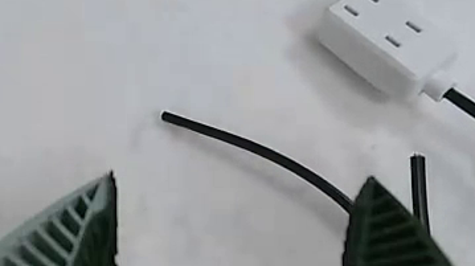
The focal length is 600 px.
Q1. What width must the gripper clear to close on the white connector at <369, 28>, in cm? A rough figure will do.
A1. about 3 cm

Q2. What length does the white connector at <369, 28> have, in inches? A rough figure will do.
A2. about 2 in

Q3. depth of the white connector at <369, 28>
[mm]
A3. about 238 mm

